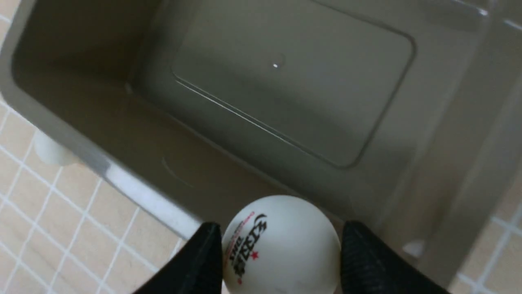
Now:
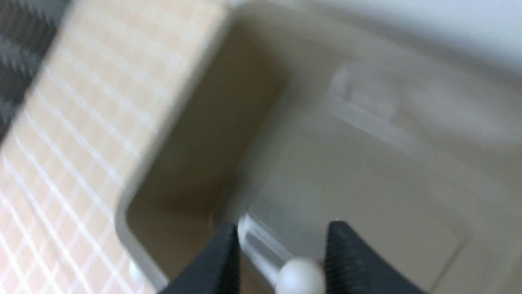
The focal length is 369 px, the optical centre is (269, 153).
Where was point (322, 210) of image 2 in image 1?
[262, 55]
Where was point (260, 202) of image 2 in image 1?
[187, 58]
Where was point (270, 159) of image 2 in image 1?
[193, 4]
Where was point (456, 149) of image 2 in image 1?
out of view
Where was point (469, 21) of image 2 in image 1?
out of view
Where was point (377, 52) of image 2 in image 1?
out of view
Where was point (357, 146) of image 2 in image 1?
out of view
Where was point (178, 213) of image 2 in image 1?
[84, 78]
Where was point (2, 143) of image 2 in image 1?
out of view
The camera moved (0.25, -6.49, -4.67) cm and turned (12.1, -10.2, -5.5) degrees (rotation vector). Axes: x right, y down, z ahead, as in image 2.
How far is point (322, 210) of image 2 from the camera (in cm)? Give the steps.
Same point in image 1: (262, 55)
Lens distortion: small
With the camera's turn undone = (262, 55) rotated by (-12.1, 10.2, 5.5) degrees = (333, 137)
Disparity in y = 137 - 210 = -73 px
Pixels from centre = 137 - 153 = -16 px
Depth = (focal length · move down - pixels from centre · move ahead) / disparity = (369 · (-6.49) - (-16) · (-4.67)) / (-73) = (-2394.81 - 74.72) / (-73) = -2469.53 / (-73) = 33.8 cm
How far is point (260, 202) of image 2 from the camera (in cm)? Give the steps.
Same point in image 1: (187, 58)
Lens distortion: small
With the camera's turn undone = (187, 58) rotated by (-12.1, 10.2, 5.5) degrees = (261, 135)
Disparity in y = 135 - 202 = -67 px
Pixels from centre = 135 - 153 = -18 px
Depth = (focal length · move down - pixels from centre · move ahead) / disparity = (369 · (-6.49) - (-18) · (-4.67)) / (-67) = (-2394.81 - 84.06) / (-67) = -2478.87 / (-67) = 37.0 cm
